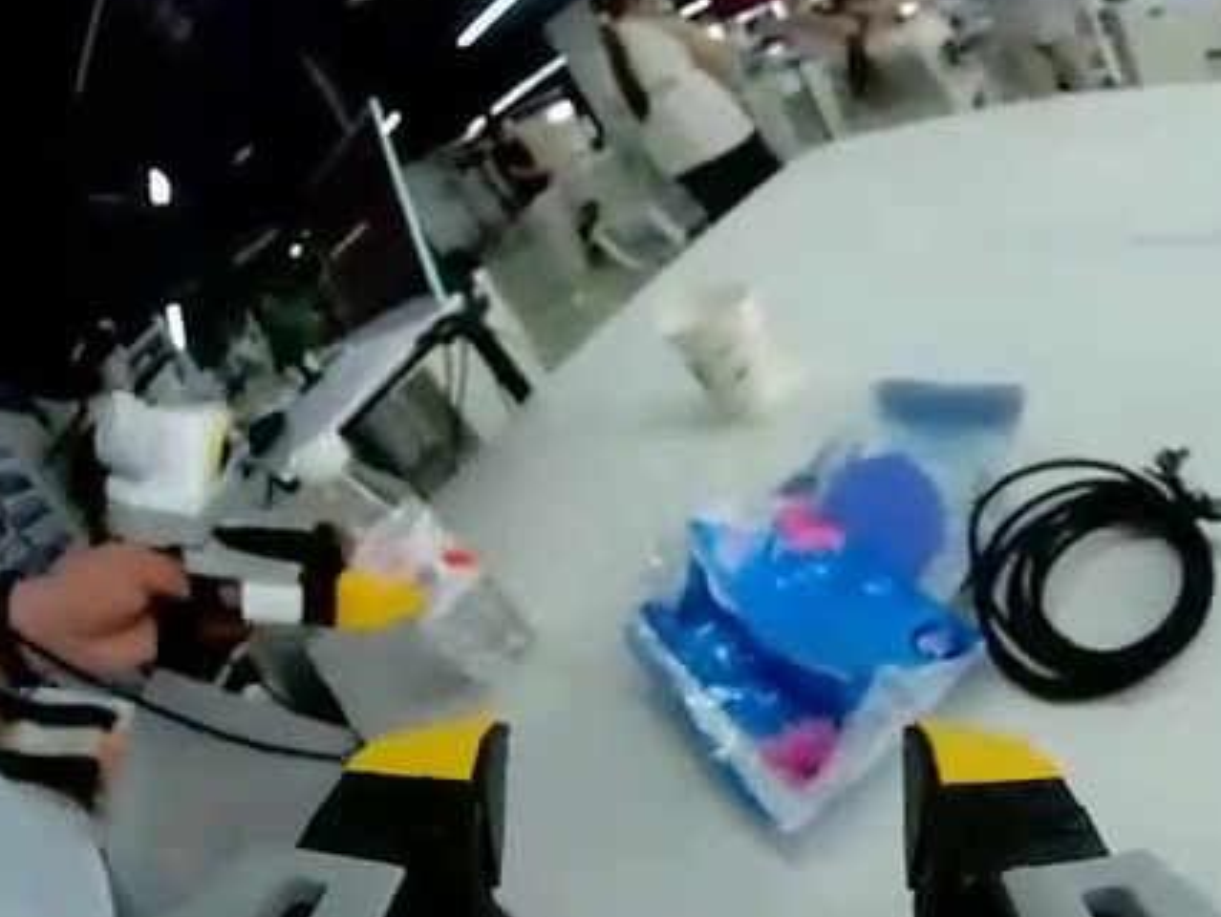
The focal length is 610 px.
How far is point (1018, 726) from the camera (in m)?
0.183
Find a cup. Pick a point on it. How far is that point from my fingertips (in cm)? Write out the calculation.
Where the fingertips would meet: at (738, 687), depth: about 12.8 cm
Cup: at (715, 328), depth: about 39.2 cm
Forward = object depth - fingertip depth = 39.2 - 12.8 = 26.4 cm
Right of the fingertips: about 0.6 cm
Down from the fingertips: about -12.8 cm
Distance = sqrt(forward^2 + right^2 + down^2) = sqrt(26.4^2 + 0.6^2 + (-12.8)^2) = 29.3 cm
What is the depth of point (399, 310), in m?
0.623
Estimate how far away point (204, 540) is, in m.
0.230
